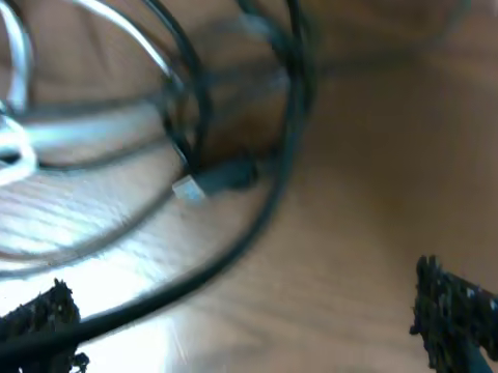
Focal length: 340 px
how far left-right is the small plug located at [217, 181] relative to the hand
(Unit: centimetres) Return JSON. Count right as positive. Answer: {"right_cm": -1.0}
How far does the arm still need to advance before the fingertips are even with the small plug located at [217, 181]? (Unit: centimetres) Return JSON. Answer: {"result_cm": 8.8}
